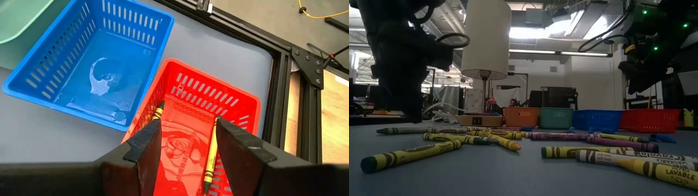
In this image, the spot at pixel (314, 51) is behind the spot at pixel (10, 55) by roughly 154 centimetres.
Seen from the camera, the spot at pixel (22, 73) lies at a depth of 15 centimetres.
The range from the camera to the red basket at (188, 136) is 22 centimetres.
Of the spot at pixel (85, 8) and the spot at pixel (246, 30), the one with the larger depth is the spot at pixel (246, 30).
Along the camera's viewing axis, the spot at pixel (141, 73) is 24 centimetres out.
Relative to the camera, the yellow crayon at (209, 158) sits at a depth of 21 centimetres.
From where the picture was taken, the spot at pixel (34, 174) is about 3 centimetres away.
